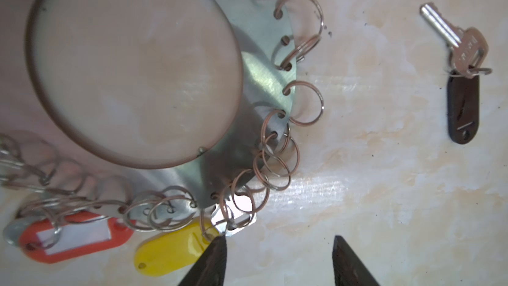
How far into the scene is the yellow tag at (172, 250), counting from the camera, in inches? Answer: 4.7
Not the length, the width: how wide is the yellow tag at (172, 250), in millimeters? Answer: 23
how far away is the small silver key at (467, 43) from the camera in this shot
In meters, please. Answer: 0.122
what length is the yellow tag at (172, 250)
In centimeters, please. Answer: 4.1
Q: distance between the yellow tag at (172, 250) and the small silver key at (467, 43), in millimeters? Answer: 209
